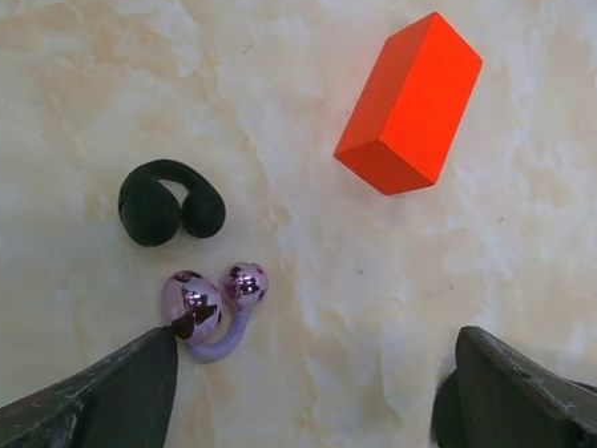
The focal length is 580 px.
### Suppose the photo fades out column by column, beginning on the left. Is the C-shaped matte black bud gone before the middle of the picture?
Yes.

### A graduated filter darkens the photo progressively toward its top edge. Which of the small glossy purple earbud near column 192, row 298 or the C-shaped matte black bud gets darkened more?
The C-shaped matte black bud.

